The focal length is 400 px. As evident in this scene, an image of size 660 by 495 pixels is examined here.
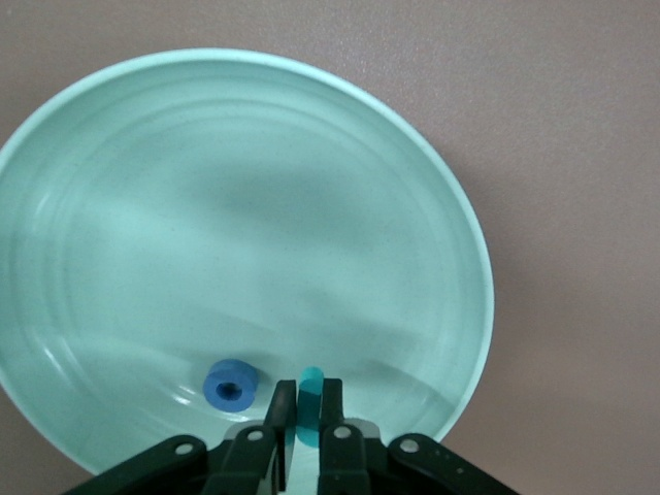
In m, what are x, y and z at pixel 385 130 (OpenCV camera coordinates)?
(0.018, -0.041, 0.135)

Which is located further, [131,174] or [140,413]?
[140,413]

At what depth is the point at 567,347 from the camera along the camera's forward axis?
0.611 ft

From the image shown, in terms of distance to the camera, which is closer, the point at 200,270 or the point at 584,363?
the point at 200,270

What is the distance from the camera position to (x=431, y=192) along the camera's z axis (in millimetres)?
143

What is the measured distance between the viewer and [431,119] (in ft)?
0.505

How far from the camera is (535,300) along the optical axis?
0.179 m

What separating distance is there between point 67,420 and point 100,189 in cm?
10.3

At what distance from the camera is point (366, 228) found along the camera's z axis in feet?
0.531

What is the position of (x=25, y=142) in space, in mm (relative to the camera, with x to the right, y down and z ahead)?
(-101, -36, 130)

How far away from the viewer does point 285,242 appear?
0.165m

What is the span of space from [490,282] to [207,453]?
0.359ft

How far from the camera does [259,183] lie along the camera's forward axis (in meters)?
0.156

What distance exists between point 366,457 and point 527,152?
12.8 centimetres

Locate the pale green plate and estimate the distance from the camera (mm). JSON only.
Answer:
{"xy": [206, 206], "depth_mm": 159}

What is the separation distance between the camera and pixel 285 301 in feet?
0.569

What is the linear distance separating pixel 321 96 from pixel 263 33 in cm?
3.6
